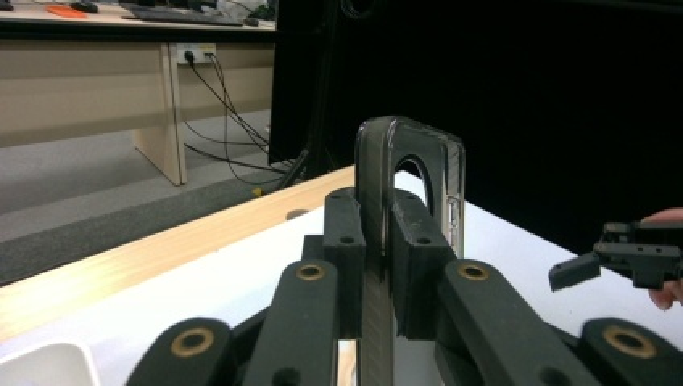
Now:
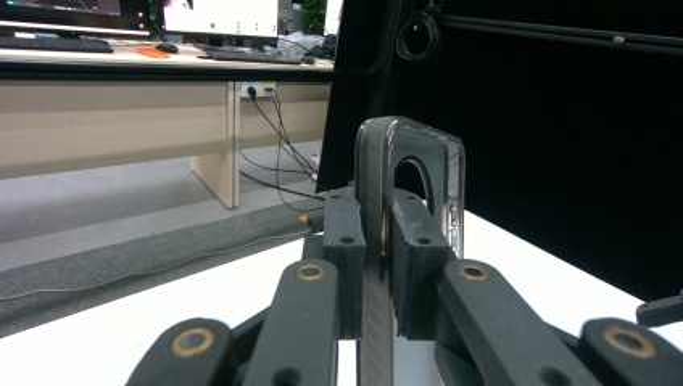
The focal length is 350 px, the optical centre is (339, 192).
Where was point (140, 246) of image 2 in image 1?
[76, 231]
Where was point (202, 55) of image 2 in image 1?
[127, 15]
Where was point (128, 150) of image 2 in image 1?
[48, 125]
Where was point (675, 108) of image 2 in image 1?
[610, 63]
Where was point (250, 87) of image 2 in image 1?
[187, 52]
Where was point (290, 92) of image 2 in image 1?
[233, 58]
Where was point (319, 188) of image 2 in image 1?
[271, 160]
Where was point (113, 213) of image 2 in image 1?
[43, 196]
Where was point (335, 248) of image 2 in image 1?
on the gripper
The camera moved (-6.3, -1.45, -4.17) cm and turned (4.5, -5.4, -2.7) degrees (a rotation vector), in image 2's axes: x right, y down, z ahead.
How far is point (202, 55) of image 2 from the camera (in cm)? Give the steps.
In image 1: (127, 15)
Lens distortion: small
Without the rotation = (127, 15) rotated by (-4.5, 5.4, 2.7) degrees = (183, 48)
Parallax in x = 183 - 202 = -19 px
Pixels from centre = 183 - 339 = -156 px
Depth = (focal length × move right - pixels from centre × move ahead) / parallax = (350 × (-6.3) - (-156) × (-4.17)) / (-19) = (-2205 - 650.52) / (-19) = -2855.52 / (-19) = 150.3 cm
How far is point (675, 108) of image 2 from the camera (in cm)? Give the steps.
In image 1: (610, 63)
Lens distortion: small
Without the rotation = (610, 63) rotated by (-4.5, 5.4, 2.7) degrees = (665, 98)
Parallax in x = 665 - 675 = -10 px
Pixels from centre = 665 - 339 = 326 px
Depth = (focal length × move right - pixels from centre × move ahead) / parallax = (350 × (-6.3) - 326 × (-4.17)) / (-10) = (-2205 - (-1359.42)) / (-10) = -845.58 / (-10) = 84.6 cm
